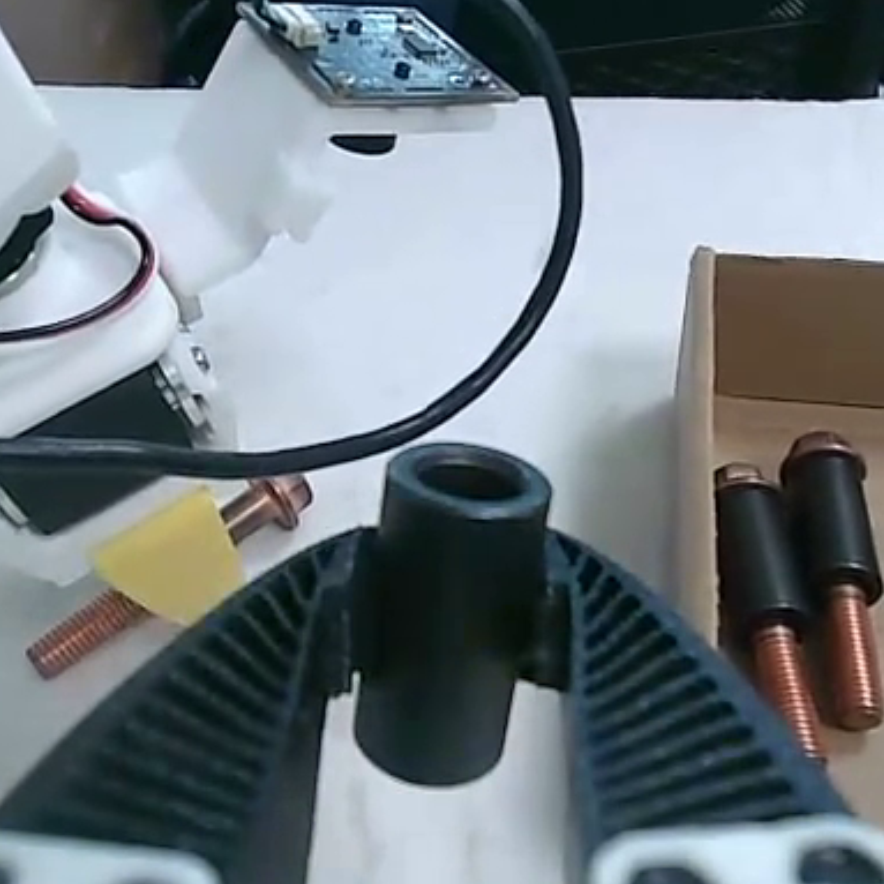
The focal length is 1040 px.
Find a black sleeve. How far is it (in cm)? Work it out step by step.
Pixel: (458, 617)
Endpoints: (459, 444), (459, 785)
Size in the image = 785 − 444 = 341 px
True size ≈ 4.4 cm
Depth = focal length × true size ÷ size in the image = 1040 × 4.4 ÷ 341 = 13.4 cm
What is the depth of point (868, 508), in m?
0.290
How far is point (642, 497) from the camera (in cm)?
29.3
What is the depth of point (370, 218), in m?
0.406
